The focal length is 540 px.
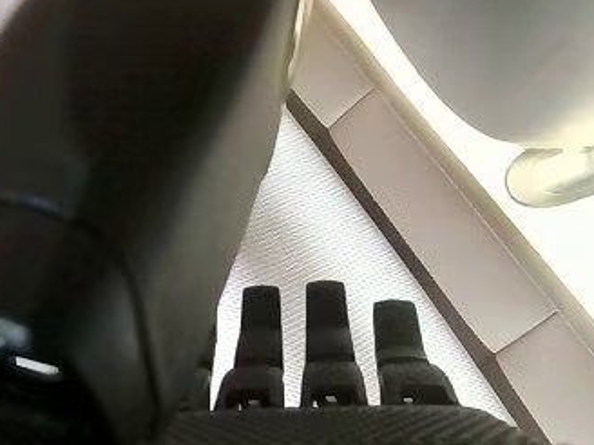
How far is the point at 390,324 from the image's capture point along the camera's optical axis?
0.141 metres

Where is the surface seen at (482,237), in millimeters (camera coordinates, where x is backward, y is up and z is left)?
(-403, -12, -131)

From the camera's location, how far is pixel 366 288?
36.1 centimetres

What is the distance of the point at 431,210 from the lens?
1.336 feet

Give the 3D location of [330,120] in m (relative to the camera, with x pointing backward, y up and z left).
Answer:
(-0.427, 0.077, -0.025)

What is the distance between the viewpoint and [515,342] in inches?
15.18

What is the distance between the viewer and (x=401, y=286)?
0.373 metres

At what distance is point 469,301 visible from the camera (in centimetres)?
39.0

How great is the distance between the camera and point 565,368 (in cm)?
38.3

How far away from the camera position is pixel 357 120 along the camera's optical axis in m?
0.427

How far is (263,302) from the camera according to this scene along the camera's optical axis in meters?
0.157

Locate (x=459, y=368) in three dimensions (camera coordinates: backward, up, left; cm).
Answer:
(-36.3, -9.6, -10.5)
